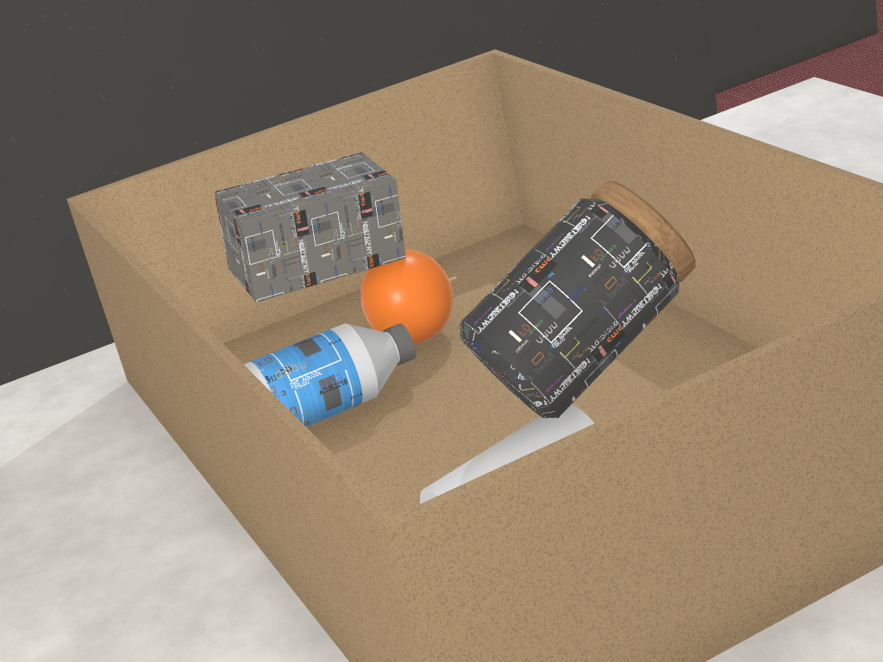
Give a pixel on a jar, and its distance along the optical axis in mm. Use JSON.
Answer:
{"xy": [578, 298], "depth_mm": 850}

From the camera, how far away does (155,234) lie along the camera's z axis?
3.966ft

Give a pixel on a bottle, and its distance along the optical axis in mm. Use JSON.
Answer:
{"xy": [333, 369], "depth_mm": 1086}

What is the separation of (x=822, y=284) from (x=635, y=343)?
18.3cm

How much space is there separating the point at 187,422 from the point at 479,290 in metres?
0.318

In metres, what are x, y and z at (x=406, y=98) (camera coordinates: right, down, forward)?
(-0.030, -0.202, 1.274)

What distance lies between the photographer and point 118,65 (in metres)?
1.449

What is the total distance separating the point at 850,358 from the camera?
0.780m

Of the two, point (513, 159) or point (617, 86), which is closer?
point (513, 159)

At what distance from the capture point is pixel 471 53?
5.308 ft

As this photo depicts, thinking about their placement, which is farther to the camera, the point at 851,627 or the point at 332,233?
the point at 332,233

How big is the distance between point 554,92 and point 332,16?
15.55 inches

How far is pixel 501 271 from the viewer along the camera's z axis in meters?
1.292

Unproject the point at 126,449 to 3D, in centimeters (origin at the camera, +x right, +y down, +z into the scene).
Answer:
(-24.6, 9.2, 114.3)

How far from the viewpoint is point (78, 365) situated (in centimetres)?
129.6

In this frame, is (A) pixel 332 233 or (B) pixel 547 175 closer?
(A) pixel 332 233

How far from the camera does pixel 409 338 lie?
1.125 meters

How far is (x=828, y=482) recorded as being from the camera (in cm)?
80.4

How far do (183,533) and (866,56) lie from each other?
3.283 meters
